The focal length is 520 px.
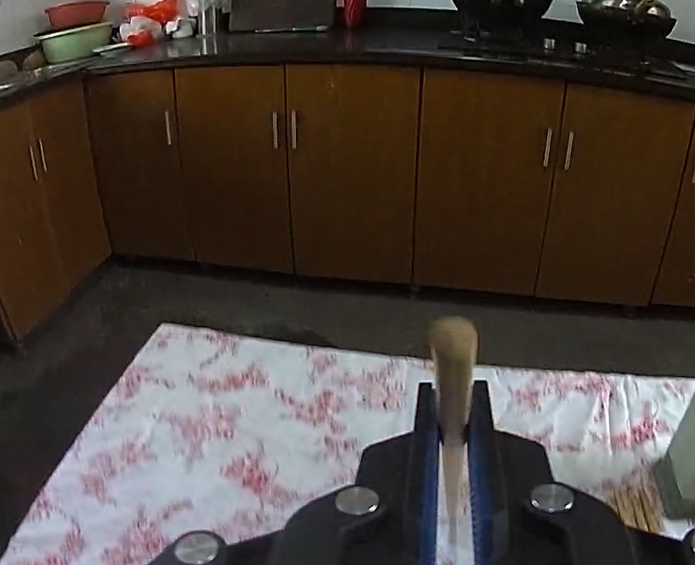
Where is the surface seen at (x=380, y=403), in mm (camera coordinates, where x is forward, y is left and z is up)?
(380, -23, -90)

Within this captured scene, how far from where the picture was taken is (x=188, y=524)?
29.1 cm

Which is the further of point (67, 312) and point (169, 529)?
point (67, 312)

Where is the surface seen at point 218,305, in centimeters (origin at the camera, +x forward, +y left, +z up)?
(160.1, 40.8, -7.3)

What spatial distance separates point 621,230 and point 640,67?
1.551ft

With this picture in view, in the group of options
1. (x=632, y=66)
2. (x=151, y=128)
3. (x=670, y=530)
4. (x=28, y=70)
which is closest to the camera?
(x=670, y=530)

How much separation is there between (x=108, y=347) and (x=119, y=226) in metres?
0.503

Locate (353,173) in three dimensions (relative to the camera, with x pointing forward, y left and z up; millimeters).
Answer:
(1416, -13, 298)

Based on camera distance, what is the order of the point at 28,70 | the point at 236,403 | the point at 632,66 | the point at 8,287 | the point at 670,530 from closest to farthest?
the point at 670,530
the point at 236,403
the point at 632,66
the point at 8,287
the point at 28,70

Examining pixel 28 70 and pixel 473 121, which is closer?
pixel 473 121

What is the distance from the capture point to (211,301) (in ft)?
5.321

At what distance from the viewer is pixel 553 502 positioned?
0.073 m

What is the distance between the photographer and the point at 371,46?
51.00 inches

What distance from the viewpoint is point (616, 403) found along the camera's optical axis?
360 mm

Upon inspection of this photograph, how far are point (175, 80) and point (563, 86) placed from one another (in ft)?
3.569

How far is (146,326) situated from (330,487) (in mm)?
1339

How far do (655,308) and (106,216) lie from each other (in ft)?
6.289

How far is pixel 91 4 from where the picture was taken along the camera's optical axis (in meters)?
1.681

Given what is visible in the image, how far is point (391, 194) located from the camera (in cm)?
142.1

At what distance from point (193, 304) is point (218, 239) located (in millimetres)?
220

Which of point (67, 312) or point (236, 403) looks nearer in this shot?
point (236, 403)

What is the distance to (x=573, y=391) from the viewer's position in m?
0.377

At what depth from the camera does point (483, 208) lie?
137.5 cm
